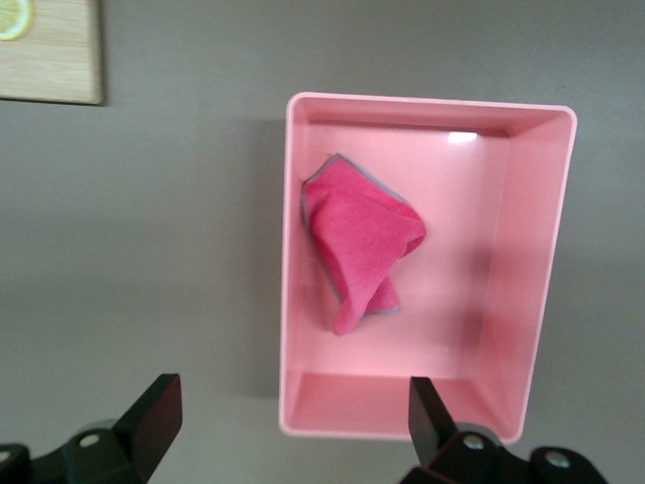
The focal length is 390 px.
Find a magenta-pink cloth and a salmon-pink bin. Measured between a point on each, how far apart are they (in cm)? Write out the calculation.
Magenta-pink cloth: pixel (361, 237), depth ≈ 39.6 cm
Salmon-pink bin: pixel (533, 252), depth ≈ 37.3 cm
Offset across the image ≈ 16.5 cm
Depth offset = 39.6 − 37.3 = 2.3 cm
Total distance = √(offset across the image² + depth offset²) = √(16.5² + 2.3²) = 16.7 cm
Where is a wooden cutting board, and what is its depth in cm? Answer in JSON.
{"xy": [50, 61], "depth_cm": 39.6}
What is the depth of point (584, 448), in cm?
49.9
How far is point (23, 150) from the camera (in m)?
0.42
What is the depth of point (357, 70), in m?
0.41
